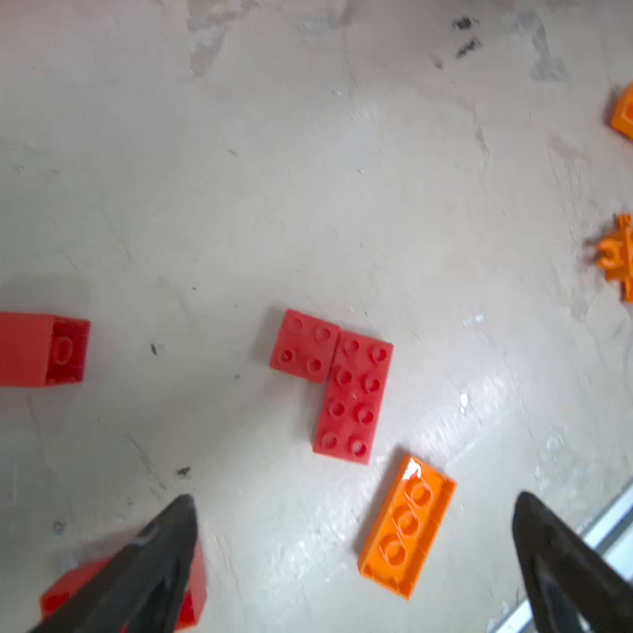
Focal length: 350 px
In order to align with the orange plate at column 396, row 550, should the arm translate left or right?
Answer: Right
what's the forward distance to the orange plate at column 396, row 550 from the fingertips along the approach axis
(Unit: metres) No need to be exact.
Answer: Approximately 0.06 m
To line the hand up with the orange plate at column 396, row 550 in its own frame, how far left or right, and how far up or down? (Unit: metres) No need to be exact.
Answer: 0.03 m to the right / 0.12 m down
